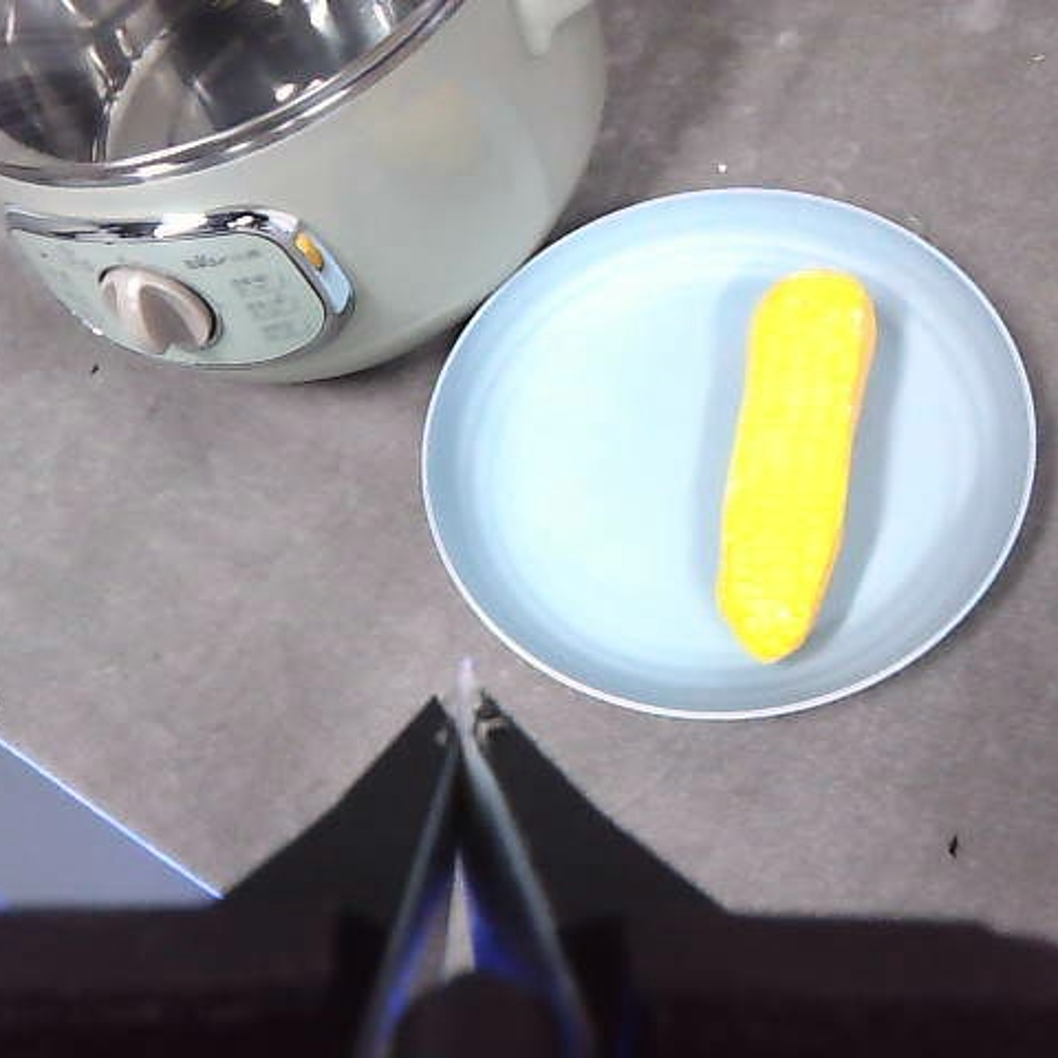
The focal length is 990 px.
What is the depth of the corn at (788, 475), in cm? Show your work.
Physical size ≈ 13.0 cm
Opposite edges: (758, 661), (823, 271)
Apparent size = sqrt((823 - 758)^2 + (661 - 271)^2) = 395 px
Depth = focal length * physical size / apparent size = 990 * 13.0 / 395 = 32.6 cm
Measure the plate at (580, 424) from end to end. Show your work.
Physical size ≈ 19.8 cm
Opposite edges: (424, 454), (1034, 454)
Apparent size = 1034 - 424 = 610 px
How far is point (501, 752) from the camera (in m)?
0.11
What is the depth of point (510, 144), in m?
0.34
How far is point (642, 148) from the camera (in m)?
0.42
